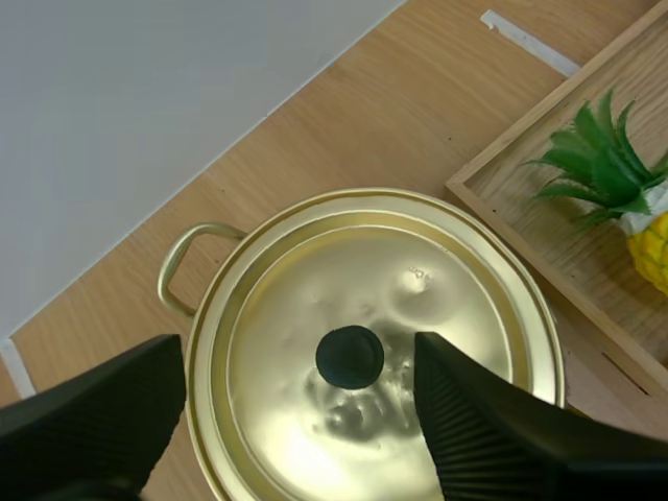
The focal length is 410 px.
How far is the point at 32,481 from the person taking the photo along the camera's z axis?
61 mm

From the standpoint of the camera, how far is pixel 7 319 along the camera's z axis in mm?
302

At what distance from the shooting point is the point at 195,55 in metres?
0.246

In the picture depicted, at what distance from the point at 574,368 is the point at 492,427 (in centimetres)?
19.7

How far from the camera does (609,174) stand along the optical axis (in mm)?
195

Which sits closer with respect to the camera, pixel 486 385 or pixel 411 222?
pixel 486 385

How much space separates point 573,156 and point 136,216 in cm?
29.5

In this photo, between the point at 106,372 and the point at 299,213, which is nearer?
the point at 106,372

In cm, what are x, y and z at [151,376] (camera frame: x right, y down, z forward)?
(-4.5, 3.0, 9.6)

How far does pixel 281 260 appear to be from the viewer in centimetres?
20.8

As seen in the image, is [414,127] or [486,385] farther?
[414,127]

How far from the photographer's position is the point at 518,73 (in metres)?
0.288

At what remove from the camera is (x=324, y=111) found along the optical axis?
0.314 m

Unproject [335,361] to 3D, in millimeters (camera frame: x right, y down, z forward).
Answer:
(-2, 44, 159)

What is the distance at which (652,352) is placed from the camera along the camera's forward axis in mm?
214

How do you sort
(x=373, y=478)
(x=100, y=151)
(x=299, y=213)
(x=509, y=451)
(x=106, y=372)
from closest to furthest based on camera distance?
(x=509, y=451) → (x=106, y=372) → (x=373, y=478) → (x=299, y=213) → (x=100, y=151)

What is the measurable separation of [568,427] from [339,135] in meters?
0.271

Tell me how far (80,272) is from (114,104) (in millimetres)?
149

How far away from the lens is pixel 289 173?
11.97 inches

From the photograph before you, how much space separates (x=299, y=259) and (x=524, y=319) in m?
0.108

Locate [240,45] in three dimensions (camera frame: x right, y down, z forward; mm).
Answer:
(-65, -132, 261)

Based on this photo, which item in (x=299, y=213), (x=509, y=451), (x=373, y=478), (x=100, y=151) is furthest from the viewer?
(x=100, y=151)

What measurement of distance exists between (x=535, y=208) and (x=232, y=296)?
0.188 metres
